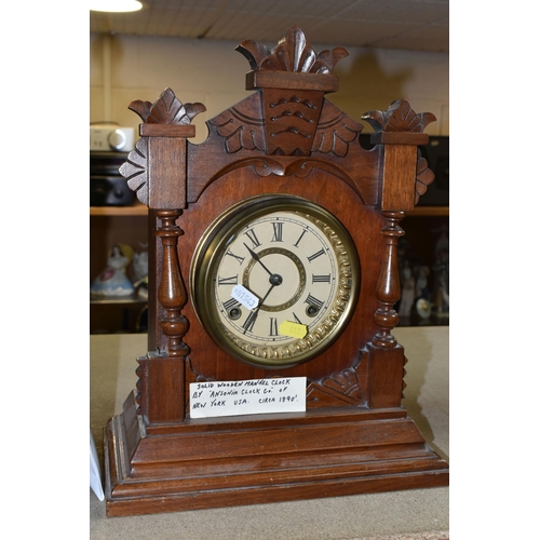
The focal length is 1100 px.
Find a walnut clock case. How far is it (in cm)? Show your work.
Pixel: (278, 273)
Endpoints: (252, 502), (295, 27)
Span in pixels = √((295 - 252)² + (502 - 27)²) = 477 px
Physical span ≈ 42.7 cm
Depth = focal length · physical span / span in pixels = 1100 · 42.7 / 477 = 98.5 cm
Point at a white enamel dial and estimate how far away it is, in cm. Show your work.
Pixel: (275, 280)
Endpoints: (241, 360), (308, 202)
Span in pixels = √((308 - 241)² + (360 - 202)²) = 172 px
Physical span ≈ 15.4 cm
Depth = focal length · physical span / span in pixels = 1100 · 15.4 / 172 = 98.5 cm
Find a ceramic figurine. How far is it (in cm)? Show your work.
Pixel: (113, 277)
Endpoints: (105, 297), (124, 248)
Span in pixels = √((124 - 105)² + (297 - 248)²) = 53 px
Physical span ≈ 11.9 cm
Depth = focal length · physical span / span in pixels = 1100 · 11.9 / 53 = 247.0 cm
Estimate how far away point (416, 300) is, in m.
2.76
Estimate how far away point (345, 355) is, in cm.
103.9
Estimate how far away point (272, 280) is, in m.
0.99
